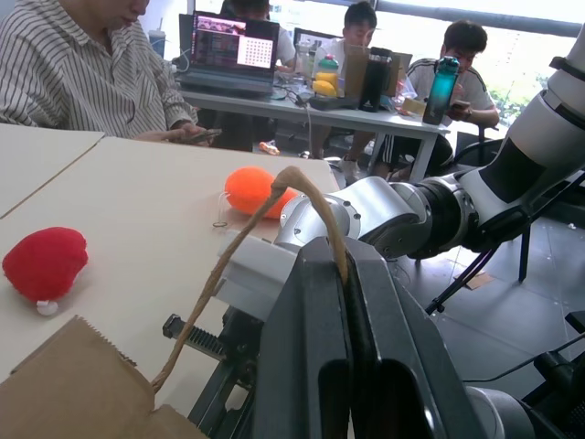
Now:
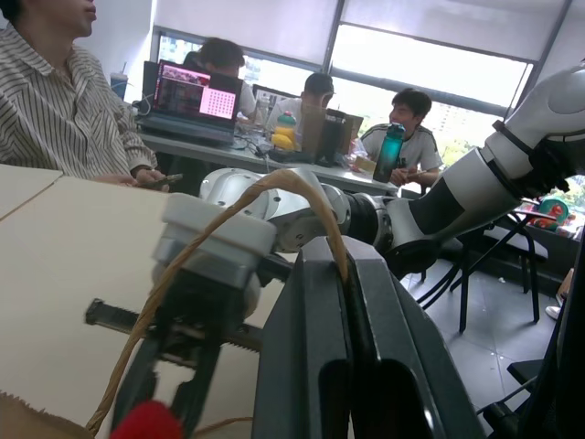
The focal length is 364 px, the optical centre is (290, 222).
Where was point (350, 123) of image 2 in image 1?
[397, 62]
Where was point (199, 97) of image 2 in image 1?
[236, 47]
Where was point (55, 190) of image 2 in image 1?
[98, 151]
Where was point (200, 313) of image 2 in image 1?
moved
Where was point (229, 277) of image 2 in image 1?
moved
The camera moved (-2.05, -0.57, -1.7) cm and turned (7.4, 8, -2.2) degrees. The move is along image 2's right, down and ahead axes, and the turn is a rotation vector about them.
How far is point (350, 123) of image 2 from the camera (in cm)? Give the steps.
In image 1: (397, 62)
Lens distortion: small
Corrected for the turn = (397, 62) rotated by (-7.4, -8, 2.2) degrees = (345, 122)
Shift in x = 345 - 350 = -5 px, too small to triangulate
Estimated depth ≈ 142.2 cm
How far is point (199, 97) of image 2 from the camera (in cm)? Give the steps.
In image 1: (236, 47)
Lens distortion: small
Corrected for the turn = (236, 47) rotated by (-7.4, -8, 2.2) degrees = (193, 95)
Shift in x = 193 - 199 = -6 px, too small to triangulate
Estimated depth ≈ 145.2 cm
